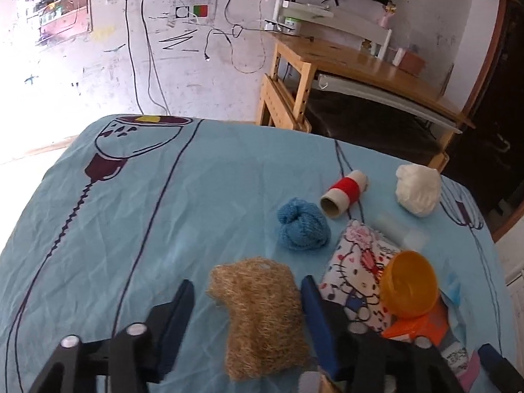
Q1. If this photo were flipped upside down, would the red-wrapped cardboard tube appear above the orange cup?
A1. no

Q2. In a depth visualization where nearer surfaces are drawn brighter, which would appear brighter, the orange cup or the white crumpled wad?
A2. the orange cup

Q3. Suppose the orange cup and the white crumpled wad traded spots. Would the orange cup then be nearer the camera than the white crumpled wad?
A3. no

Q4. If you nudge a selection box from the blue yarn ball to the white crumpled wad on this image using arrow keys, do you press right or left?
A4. right

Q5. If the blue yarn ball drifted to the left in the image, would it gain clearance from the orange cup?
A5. yes

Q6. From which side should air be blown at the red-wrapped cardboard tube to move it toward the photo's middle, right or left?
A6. right

